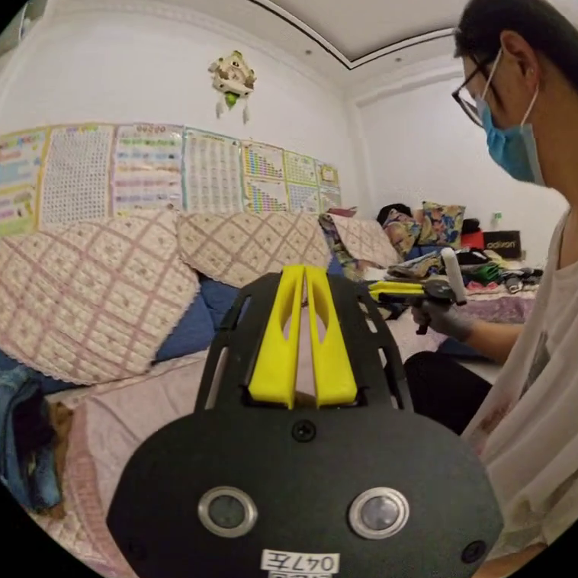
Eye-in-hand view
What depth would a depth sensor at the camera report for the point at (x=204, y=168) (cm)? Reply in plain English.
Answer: About 148 centimeters.
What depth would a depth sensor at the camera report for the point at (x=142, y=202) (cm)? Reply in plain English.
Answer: About 121 centimeters.
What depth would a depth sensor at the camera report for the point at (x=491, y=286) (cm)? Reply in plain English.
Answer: About 116 centimeters.
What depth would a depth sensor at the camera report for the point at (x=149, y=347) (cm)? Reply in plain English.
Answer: About 79 centimeters.
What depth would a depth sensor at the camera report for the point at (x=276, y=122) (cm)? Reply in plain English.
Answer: About 193 centimeters.
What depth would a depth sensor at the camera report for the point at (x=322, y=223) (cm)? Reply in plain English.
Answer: About 198 centimeters.
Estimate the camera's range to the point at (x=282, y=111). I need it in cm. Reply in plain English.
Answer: That's 197 centimeters.
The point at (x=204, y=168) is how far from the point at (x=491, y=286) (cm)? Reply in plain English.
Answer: Approximately 241 centimeters.
